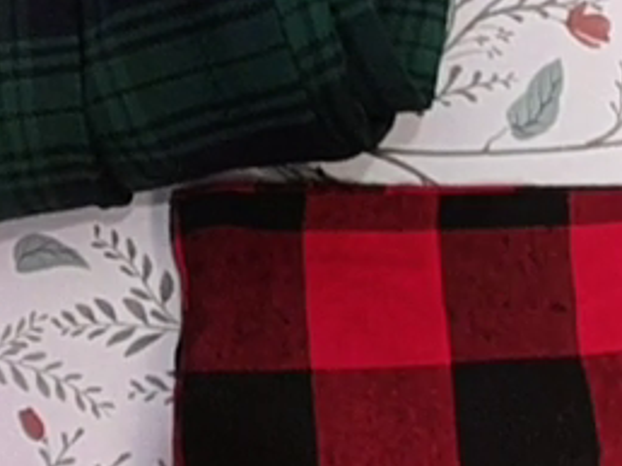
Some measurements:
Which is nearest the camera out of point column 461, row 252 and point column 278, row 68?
point column 278, row 68
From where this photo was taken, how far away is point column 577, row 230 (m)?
0.236
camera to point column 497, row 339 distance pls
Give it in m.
0.227
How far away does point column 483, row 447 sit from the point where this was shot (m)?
0.219
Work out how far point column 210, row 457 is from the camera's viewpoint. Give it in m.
0.207
